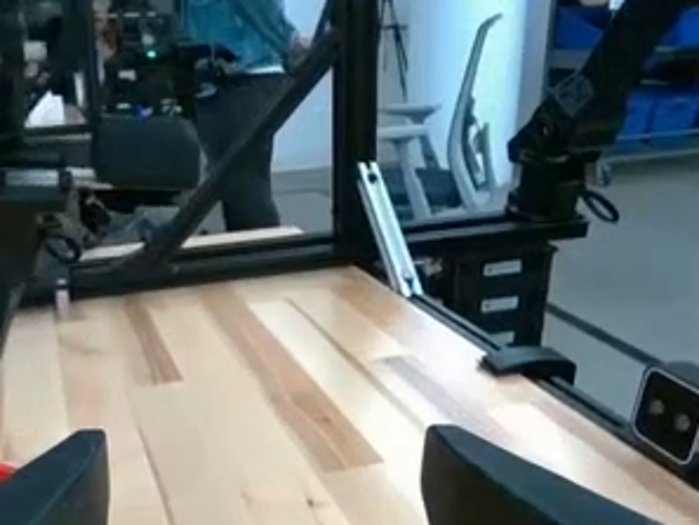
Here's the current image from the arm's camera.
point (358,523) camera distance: 40.0 cm.
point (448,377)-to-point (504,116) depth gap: 323.3 cm.
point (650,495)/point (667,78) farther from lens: Point (667,78).
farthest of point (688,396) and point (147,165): Point (688,396).
